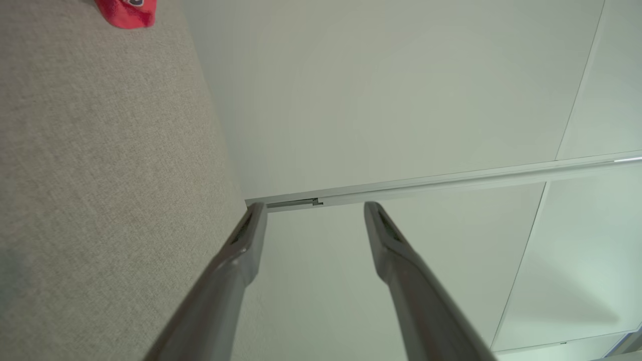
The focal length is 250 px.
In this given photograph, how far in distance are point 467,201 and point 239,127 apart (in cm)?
65.4

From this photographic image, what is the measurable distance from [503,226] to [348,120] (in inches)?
22.61

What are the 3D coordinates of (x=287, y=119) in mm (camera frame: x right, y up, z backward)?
(-79, 134, -604)

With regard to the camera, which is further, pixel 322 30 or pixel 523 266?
pixel 523 266

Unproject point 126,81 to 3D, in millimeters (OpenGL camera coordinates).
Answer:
(-150, 72, -187)

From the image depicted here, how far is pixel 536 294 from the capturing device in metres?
0.854

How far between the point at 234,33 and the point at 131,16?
38.0cm

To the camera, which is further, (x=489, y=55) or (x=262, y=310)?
(x=489, y=55)

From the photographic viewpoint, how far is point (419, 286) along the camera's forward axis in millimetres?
63

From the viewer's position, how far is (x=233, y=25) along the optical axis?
1.707 feet

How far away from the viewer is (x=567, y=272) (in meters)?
0.805

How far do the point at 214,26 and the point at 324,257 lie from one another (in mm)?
687

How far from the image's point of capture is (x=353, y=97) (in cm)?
57.9

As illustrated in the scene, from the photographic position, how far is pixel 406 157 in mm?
643

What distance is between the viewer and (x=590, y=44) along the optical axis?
20.39 inches

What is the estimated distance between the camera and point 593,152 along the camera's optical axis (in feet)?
2.038

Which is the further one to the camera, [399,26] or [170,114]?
[399,26]

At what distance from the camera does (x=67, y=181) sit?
13.4 centimetres

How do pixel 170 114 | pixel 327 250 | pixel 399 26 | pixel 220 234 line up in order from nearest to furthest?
pixel 170 114
pixel 220 234
pixel 399 26
pixel 327 250

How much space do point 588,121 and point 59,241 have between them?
3.117 feet

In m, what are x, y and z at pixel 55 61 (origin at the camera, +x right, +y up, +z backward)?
(-0.151, 0.065, -0.133)

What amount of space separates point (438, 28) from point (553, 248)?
2.573 feet

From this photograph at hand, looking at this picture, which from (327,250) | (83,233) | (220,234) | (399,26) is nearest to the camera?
(83,233)
